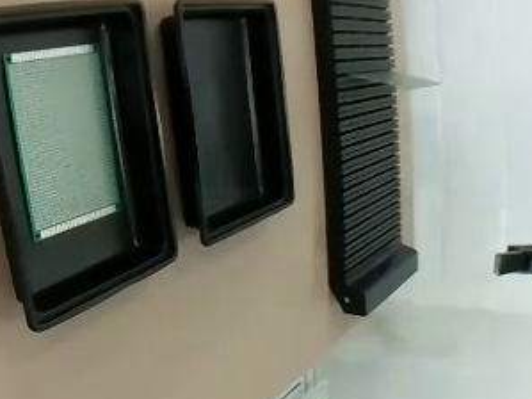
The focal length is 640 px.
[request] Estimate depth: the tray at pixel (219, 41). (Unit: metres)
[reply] 0.519
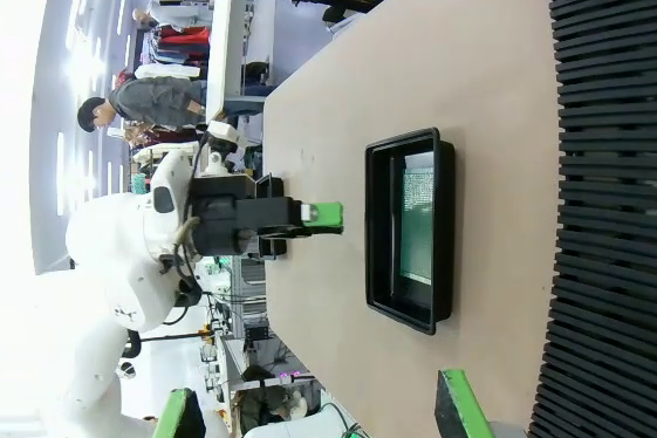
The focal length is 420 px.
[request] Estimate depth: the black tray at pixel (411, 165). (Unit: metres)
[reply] 0.446
